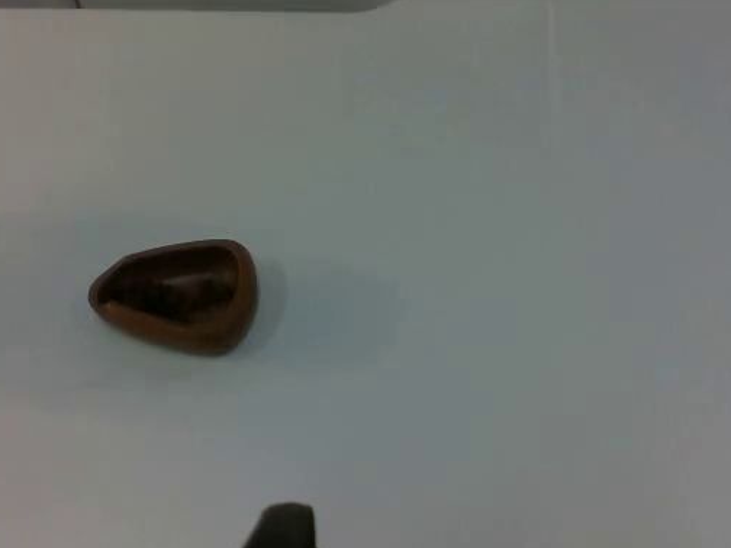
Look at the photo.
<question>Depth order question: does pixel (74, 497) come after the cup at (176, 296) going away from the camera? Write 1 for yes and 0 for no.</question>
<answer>0</answer>
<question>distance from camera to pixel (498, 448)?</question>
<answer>Around 17.3 inches.</answer>
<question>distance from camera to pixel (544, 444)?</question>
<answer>Around 17.3 inches.</answer>
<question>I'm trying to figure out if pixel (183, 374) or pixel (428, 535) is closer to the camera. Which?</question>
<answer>Pixel (428, 535).</answer>
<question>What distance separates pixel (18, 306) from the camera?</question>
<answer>Around 20.4 inches.</answer>
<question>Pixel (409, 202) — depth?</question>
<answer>Around 22.4 inches.</answer>
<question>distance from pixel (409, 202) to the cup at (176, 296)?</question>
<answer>Around 6.4 inches.</answer>
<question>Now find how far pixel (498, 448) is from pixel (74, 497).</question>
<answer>Around 8.3 inches.</answer>
